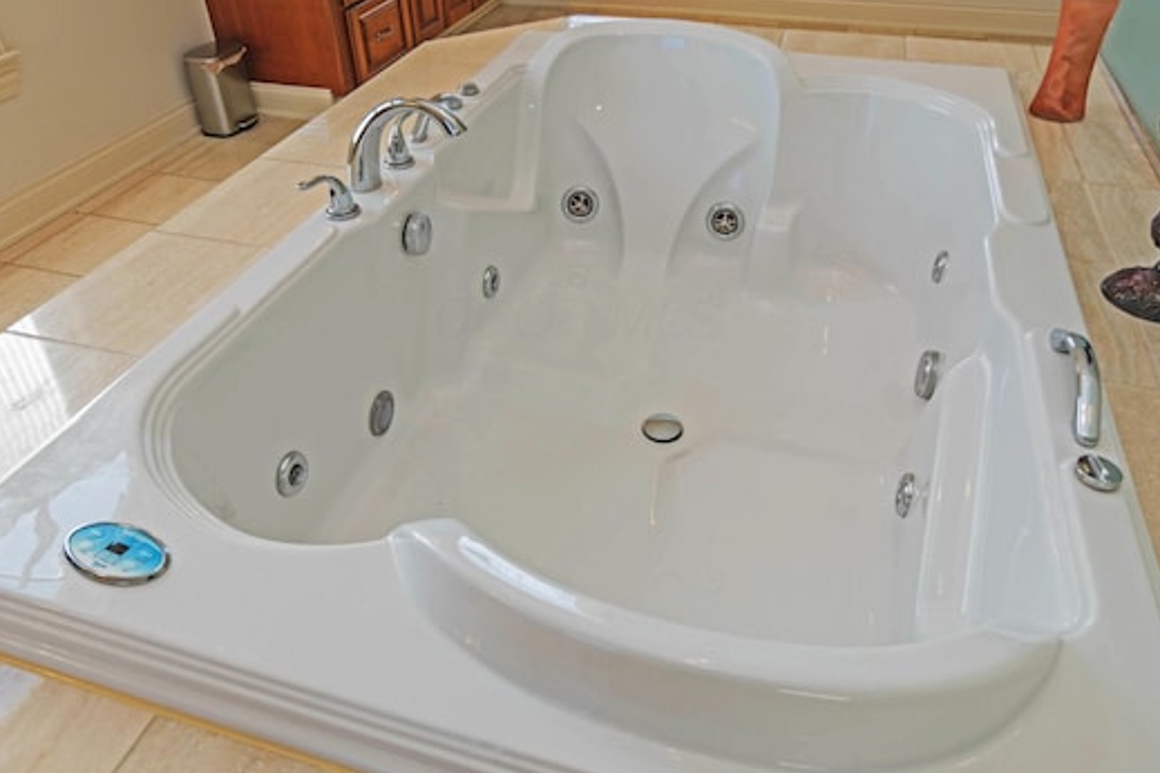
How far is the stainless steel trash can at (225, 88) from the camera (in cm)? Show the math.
Edges: (209, 42), (232, 136)
Real size: about 34.8 cm
Size in the image = sqrt((232 - 209)^2 + (136 - 42)^2) = 97 px
Focal length: about 870 px
Depth = focal length * real size / size in the image = 870 * 34.8 / 97 = 312.1 cm
